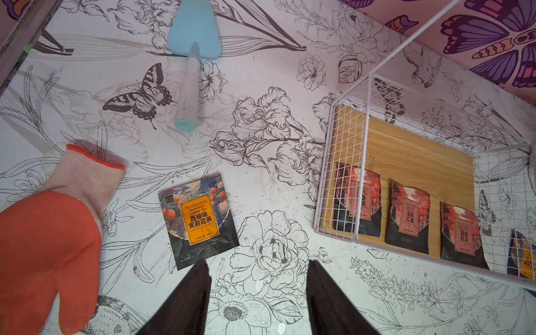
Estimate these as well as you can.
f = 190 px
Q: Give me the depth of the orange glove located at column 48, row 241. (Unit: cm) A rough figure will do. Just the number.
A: 20
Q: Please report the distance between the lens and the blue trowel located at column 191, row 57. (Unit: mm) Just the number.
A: 260
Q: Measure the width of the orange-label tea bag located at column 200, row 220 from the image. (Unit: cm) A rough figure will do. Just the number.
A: 4
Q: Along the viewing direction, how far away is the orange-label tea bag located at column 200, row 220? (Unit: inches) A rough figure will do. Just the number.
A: 9
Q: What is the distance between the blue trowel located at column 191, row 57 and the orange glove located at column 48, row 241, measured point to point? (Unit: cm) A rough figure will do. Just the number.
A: 26
